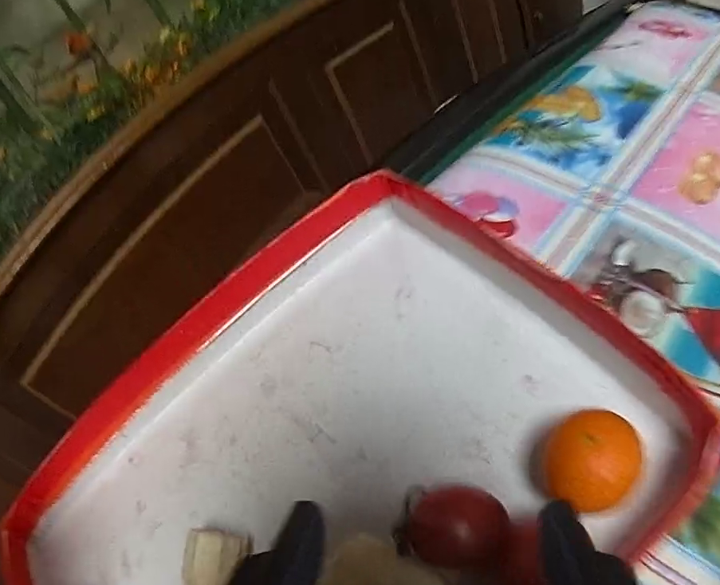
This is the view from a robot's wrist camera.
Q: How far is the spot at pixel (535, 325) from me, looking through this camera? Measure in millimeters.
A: 194mm
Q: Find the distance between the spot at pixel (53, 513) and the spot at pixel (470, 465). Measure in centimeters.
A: 23cm
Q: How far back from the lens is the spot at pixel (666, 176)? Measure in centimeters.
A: 23cm
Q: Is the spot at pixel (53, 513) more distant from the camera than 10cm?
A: Yes
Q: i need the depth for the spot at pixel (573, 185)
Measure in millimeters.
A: 241mm
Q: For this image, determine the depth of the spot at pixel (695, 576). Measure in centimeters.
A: 11cm
